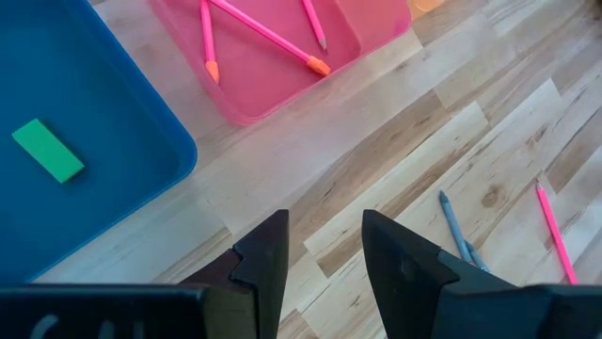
the blue bin near (85, 112) distance to camera (mm): 237
the green eraser near (49, 150) distance to camera (mm): 223
the surface at (402, 143) distance to camera (mm): 332
the surface at (81, 109) distance to camera (mm): 236
the surface at (303, 16) distance to camera (mm): 304
the surface at (320, 140) distance to camera (mm): 300
the surface at (124, 293) depth from viewpoint (mm): 34
